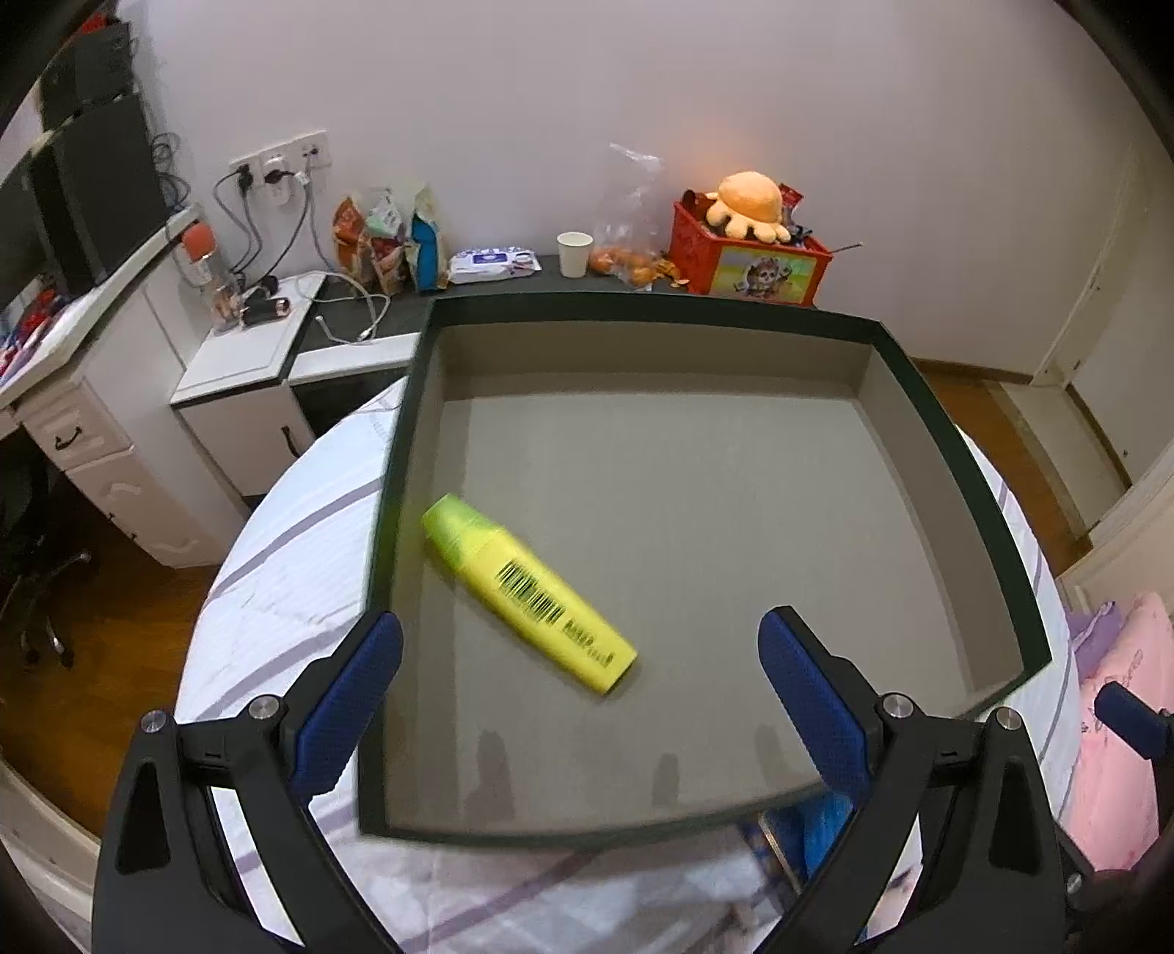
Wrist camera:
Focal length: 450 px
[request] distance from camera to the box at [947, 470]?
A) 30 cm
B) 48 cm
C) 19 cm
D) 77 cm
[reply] C
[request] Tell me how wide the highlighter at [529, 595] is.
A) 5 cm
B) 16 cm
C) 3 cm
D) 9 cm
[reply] C
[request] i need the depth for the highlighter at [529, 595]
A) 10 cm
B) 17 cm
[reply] B
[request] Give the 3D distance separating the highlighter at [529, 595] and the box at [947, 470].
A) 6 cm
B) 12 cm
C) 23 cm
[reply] C
